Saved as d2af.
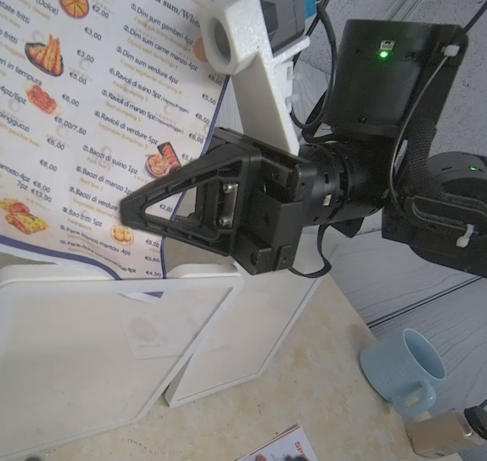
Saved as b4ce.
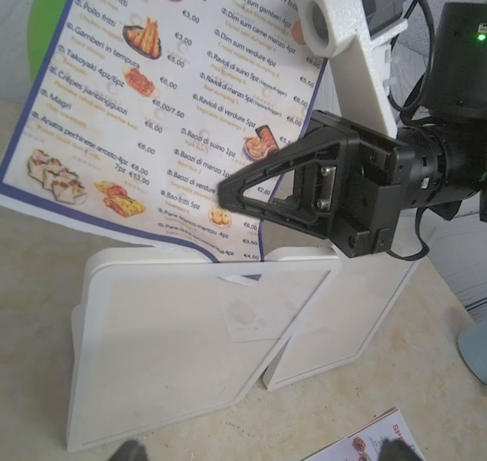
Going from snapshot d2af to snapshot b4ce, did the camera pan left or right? left
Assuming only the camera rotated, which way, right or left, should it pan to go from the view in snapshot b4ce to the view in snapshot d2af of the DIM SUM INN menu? right
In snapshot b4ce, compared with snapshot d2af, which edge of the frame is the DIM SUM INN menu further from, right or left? left
